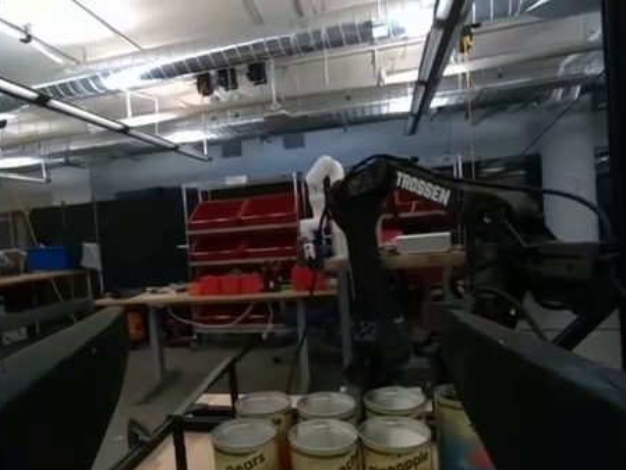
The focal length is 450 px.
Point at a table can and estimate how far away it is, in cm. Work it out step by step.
Position in the image: (396, 437)
Opposite edges: (363, 461), (433, 457)
Span in the image = √((433 - 363)² + (461 - 457)²) = 70 px
Actual span ≈ 6.3 cm
Depth = focal length · actual span / span in the image = 450 · 6.3 / 70 = 40.5 cm
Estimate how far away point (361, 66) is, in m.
4.27
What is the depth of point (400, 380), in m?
0.70
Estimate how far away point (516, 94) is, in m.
4.63
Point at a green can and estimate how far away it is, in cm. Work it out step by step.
Position in the image: (244, 445)
Opposite edges: (215, 462), (277, 458)
Span in the image = √((277 - 215)² + (462 - 458)²) = 62 px
Actual span ≈ 6.0 cm
Depth = focal length · actual span / span in the image = 450 · 6.0 / 62 = 43.5 cm
